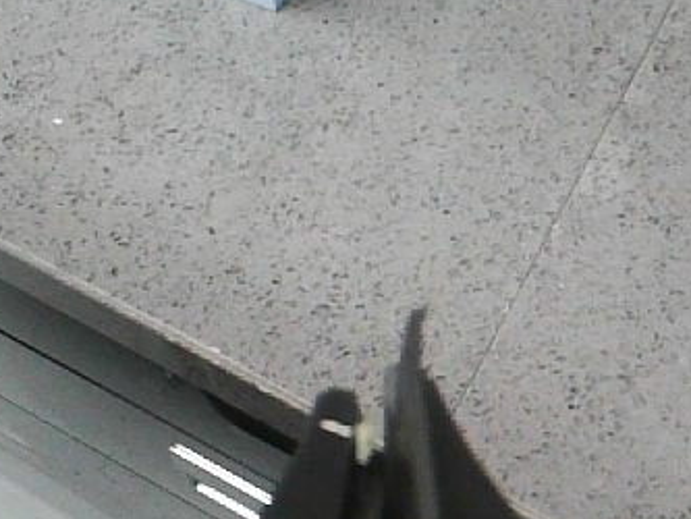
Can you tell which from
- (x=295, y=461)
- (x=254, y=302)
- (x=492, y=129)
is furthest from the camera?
(x=492, y=129)

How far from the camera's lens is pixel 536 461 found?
31.1 centimetres

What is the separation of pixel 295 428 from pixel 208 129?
4.44 inches

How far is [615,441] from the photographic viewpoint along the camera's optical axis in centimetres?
31.3

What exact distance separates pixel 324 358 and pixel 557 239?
0.089 meters

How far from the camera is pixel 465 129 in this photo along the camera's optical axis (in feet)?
1.207

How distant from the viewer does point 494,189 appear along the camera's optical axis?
1.168 ft

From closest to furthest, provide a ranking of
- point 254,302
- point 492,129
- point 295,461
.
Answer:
point 295,461 → point 254,302 → point 492,129

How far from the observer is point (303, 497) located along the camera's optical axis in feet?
0.296

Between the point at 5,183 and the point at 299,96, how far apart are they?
0.109 meters

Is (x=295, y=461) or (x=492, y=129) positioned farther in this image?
(x=492, y=129)

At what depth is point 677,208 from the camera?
0.350 meters

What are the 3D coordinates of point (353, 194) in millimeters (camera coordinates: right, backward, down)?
(3, -357, -23)

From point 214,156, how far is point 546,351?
0.135 metres

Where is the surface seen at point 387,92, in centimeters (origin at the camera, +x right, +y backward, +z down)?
(1.5, -37.7, -6.2)

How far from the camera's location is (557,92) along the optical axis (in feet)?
1.230

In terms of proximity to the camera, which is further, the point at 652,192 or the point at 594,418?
the point at 652,192

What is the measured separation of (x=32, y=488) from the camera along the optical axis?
124.6 centimetres

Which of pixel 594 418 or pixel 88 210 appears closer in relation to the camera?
pixel 594 418

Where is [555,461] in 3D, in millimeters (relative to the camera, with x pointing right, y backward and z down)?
(63, -311, 60)

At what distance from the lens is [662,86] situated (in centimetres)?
37.5

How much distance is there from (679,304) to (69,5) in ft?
0.837

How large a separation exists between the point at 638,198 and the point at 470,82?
0.247 feet
